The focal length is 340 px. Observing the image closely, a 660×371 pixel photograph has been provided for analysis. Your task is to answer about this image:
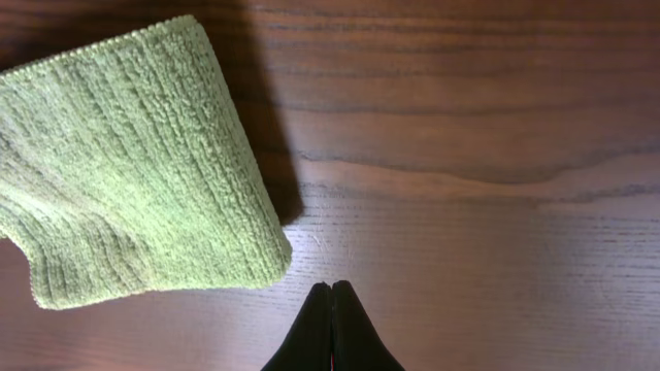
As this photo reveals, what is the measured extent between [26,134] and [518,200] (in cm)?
22.4

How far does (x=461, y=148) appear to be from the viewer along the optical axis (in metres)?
0.164

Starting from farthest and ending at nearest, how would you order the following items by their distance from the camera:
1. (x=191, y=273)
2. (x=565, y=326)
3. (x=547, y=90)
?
(x=565, y=326)
(x=191, y=273)
(x=547, y=90)

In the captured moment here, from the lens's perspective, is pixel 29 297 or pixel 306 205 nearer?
pixel 306 205

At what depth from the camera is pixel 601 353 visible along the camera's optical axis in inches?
8.86

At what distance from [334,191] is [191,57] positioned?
0.095 metres

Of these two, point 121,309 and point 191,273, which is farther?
point 121,309

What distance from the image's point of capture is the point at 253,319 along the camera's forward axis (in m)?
0.236

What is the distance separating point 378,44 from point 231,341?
227 mm

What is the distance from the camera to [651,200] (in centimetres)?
16.9

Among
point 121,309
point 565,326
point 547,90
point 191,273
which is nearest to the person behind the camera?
point 547,90

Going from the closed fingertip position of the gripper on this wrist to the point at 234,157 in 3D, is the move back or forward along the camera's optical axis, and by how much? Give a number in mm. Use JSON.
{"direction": "forward", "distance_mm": 45}

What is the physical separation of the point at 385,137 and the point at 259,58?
7.0 cm

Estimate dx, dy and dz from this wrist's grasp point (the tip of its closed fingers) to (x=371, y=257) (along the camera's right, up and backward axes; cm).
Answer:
(2.7, -0.9, -10.6)

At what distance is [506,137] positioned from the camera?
160mm

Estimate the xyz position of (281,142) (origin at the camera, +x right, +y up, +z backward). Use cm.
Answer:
(-2.3, 2.1, -17.0)

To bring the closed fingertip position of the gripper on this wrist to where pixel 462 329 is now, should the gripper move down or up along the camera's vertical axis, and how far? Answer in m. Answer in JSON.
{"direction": "down", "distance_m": 0.063}

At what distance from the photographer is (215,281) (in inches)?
6.74

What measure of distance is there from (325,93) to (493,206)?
0.107 metres

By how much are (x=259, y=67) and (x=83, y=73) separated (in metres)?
0.068

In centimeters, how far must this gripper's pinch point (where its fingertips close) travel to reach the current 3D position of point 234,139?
8.0

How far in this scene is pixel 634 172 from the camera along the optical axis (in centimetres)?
16.3

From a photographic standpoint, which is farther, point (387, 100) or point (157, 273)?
point (157, 273)

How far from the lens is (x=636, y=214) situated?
0.174 meters

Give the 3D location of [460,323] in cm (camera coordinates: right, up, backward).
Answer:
(8.9, -9.2, -22.1)

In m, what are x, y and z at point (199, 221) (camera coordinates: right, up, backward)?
(-0.057, -0.017, -0.149)

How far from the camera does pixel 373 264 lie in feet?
0.666
